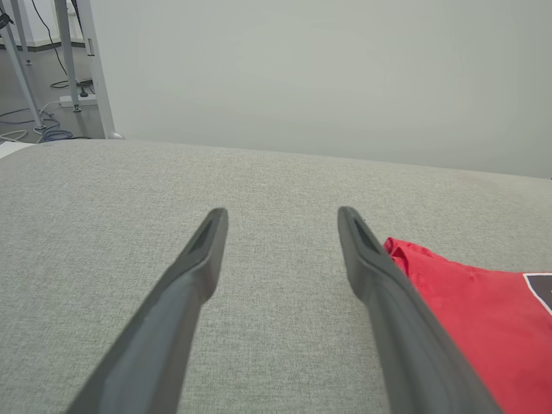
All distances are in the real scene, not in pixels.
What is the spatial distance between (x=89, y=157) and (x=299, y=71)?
0.433 m

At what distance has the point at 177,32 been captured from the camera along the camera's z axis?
54.7cm

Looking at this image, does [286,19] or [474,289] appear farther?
[286,19]

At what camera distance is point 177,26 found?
1.775 feet

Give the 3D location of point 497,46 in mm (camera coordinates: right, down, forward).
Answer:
(444, -321, 538)

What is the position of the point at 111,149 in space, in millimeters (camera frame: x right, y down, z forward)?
(-240, -84, 400)

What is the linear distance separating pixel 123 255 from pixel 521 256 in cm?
39.9

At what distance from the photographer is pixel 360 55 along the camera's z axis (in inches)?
22.08

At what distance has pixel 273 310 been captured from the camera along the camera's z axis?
21.7 centimetres

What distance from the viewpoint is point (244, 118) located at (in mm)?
655

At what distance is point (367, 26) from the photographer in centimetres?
52.9

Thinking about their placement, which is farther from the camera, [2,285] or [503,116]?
[503,116]

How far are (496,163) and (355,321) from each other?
71.8 centimetres

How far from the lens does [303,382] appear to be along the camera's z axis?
182 millimetres

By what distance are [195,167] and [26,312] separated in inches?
9.14

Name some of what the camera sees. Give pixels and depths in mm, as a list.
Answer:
- pale wall [364, 69]: 577 mm
- garment [478, 321]: 215 mm

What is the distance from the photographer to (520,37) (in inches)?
20.70

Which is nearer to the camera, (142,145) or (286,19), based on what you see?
(142,145)
